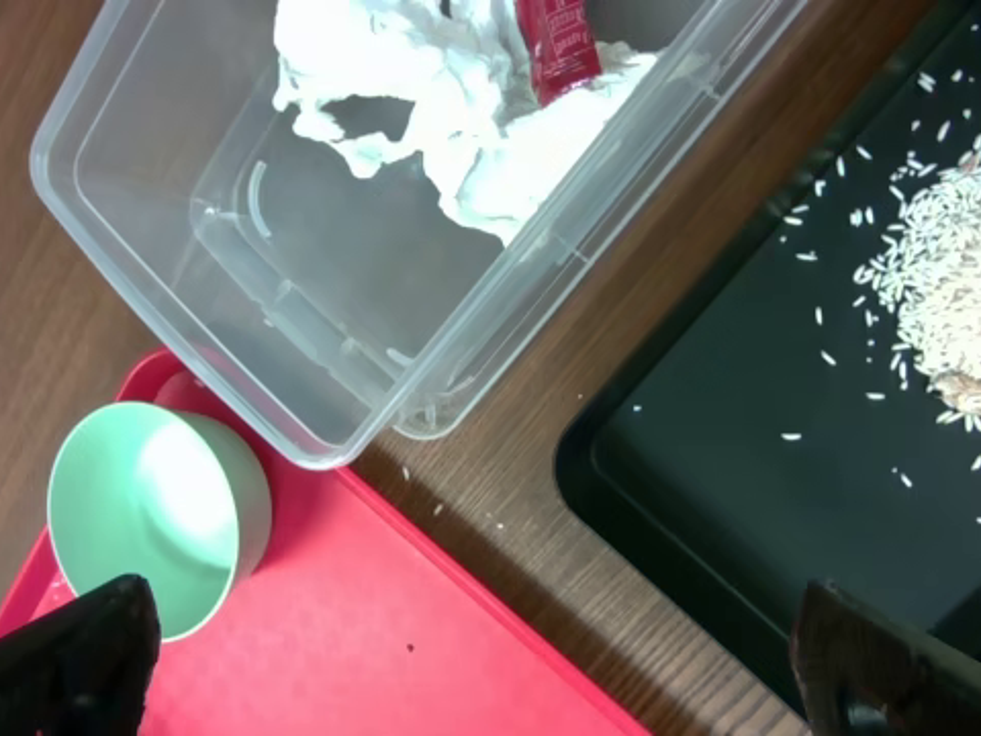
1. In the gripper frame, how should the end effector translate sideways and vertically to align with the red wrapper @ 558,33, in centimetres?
3.1 cm to the right, 8.2 cm up.
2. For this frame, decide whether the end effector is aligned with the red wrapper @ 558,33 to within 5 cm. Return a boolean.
False
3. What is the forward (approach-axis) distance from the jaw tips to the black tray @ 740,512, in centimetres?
Approximately 15.8 cm.
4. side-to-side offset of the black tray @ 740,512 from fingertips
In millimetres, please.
112 mm to the right.
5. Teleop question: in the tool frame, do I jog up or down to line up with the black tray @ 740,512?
Down.
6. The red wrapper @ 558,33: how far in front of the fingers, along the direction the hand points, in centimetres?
Approximately 21.4 cm.
